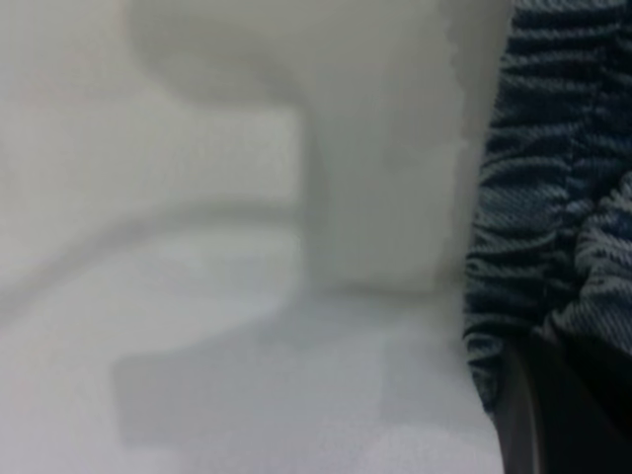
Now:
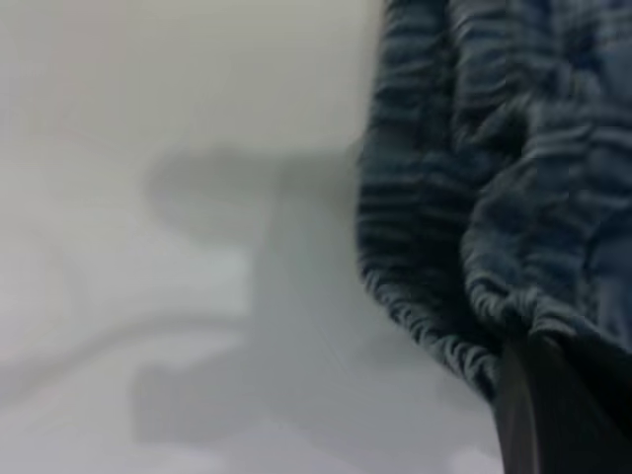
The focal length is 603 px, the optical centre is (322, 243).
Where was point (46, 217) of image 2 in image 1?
out of view
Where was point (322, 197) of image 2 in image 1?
out of view
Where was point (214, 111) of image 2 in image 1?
out of view
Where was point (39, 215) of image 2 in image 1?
out of view
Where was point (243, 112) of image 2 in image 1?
out of view
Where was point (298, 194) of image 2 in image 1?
out of view
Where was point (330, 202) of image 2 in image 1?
out of view
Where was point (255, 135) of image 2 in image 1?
out of view
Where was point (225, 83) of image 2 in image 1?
out of view
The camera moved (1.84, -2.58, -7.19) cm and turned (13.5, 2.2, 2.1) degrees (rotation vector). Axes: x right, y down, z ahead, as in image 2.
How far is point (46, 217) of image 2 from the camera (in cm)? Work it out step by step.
In image 1: out of view, so can't triangulate
Depth ≈ 28.4 cm
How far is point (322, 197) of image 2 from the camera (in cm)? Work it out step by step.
In image 1: out of view, so can't triangulate
Depth ≈ 29.9 cm
